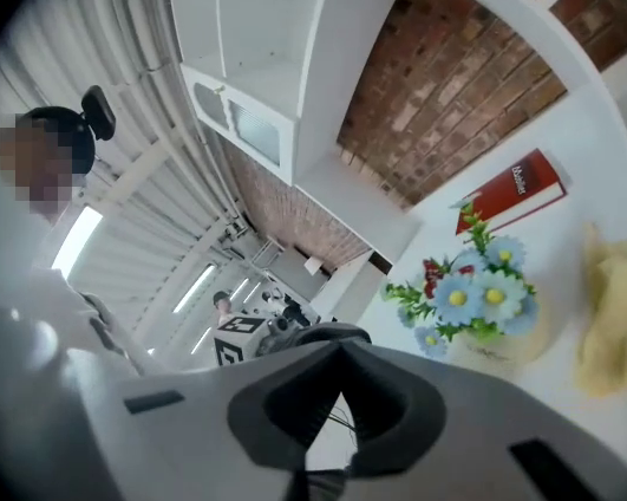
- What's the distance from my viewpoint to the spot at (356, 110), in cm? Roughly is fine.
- In camera coordinates, the spot at (356, 110) has a depth of 57 cm.
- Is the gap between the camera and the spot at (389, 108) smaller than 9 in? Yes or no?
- no
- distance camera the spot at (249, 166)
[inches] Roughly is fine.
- From the viewpoint of this photo, the spot at (249, 166) is 63 in away.
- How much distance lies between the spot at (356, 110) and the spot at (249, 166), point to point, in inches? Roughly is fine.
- A straight line from the spot at (356, 110) to the spot at (249, 166) would be 52 in long.
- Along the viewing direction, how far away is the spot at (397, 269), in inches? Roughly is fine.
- The estimated depth of the spot at (397, 269) from the camera is 24 in.
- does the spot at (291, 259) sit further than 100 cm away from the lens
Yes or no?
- yes
